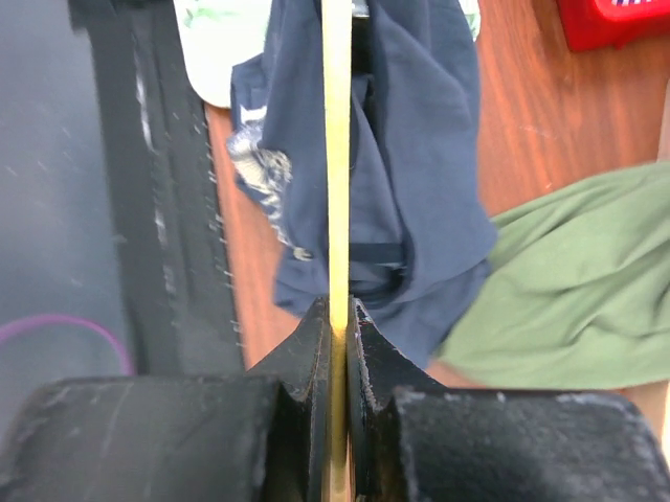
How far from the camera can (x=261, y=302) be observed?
41.7 cm

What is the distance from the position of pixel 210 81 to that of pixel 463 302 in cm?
33.9

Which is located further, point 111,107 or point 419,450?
point 111,107

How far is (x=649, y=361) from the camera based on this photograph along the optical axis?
347mm

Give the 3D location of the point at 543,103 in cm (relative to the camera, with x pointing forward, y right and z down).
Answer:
(42.8, 21.0, -16.2)

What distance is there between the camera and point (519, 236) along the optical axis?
0.39m

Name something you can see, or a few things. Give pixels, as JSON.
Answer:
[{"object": "hanger", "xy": [336, 157]}]

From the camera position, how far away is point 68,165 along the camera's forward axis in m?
0.43

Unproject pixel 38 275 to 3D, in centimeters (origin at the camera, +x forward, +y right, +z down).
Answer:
(41.8, -31.4, 1.9)

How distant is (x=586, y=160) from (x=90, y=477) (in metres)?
0.49

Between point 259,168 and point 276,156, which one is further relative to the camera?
point 259,168

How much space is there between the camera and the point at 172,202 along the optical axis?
0.42 meters

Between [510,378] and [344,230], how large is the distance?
0.31 metres

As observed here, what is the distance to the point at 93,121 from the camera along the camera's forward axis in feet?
1.42

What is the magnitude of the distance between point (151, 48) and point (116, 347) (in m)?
0.32

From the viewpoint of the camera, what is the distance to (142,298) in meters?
0.41

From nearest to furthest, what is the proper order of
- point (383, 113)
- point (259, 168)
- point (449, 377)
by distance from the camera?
point (383, 113) → point (259, 168) → point (449, 377)

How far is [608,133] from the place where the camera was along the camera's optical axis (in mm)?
423
